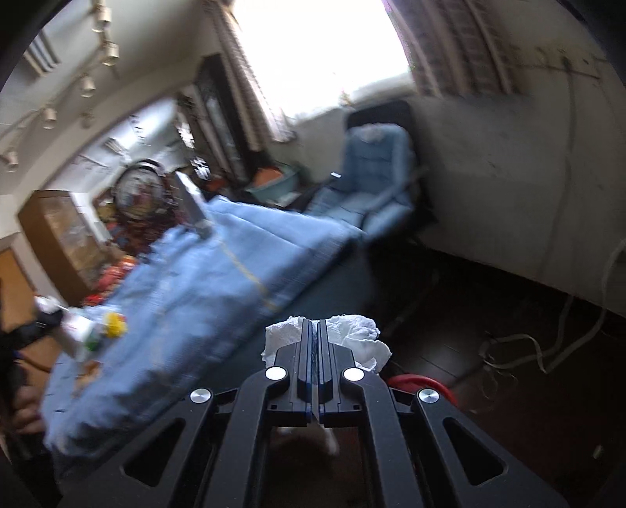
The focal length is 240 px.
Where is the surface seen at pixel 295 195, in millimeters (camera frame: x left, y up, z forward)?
(131, 470, 1552)

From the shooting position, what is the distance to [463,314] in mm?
913

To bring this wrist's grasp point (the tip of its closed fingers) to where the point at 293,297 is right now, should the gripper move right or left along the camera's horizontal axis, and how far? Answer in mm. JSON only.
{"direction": "left", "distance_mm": 24}

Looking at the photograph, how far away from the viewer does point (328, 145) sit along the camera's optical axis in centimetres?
129.0

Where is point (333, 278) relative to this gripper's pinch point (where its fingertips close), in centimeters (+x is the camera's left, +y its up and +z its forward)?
(-2.1, 2.2, 16.1)

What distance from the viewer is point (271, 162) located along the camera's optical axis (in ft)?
6.10

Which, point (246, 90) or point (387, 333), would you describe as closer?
point (387, 333)

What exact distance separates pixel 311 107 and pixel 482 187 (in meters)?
1.01

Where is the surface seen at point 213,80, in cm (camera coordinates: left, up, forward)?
(82.1, 151.3, 139.2)

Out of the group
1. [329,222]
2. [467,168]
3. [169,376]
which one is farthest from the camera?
[467,168]

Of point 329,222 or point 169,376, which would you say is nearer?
point 169,376

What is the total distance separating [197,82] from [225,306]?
8.291ft

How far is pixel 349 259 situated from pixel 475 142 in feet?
2.51

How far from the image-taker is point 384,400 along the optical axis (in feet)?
0.21

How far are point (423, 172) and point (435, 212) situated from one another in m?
0.28

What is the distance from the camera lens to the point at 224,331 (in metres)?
0.23

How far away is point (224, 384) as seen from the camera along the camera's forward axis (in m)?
0.23

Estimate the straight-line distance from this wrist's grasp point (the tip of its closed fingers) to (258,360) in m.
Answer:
0.15

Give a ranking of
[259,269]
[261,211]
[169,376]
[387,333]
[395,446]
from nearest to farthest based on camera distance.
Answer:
1. [395,446]
2. [169,376]
3. [259,269]
4. [261,211]
5. [387,333]

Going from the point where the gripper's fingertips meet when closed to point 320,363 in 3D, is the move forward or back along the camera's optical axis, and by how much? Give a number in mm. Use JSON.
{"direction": "back", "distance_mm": 42}

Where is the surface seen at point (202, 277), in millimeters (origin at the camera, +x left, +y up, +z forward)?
(187, -17, 371)

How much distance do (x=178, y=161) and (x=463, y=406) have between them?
5.73m

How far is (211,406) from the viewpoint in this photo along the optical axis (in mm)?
61

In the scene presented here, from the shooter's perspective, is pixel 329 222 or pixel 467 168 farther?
pixel 467 168

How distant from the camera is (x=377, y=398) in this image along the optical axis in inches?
2.53

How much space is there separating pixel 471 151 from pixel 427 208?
0.31 meters

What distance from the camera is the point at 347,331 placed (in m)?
0.14
